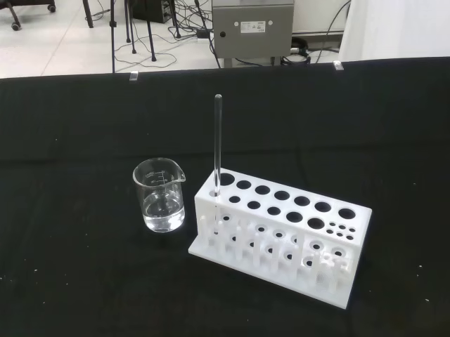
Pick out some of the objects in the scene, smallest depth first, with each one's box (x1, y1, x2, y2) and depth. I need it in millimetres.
glass stirring rod: [214, 94, 222, 225]; 489 mm
white test tube rack: [189, 169, 371, 308]; 553 mm
glass beaker: [133, 158, 186, 232]; 672 mm
gray metal box: [212, 0, 294, 58]; 2366 mm

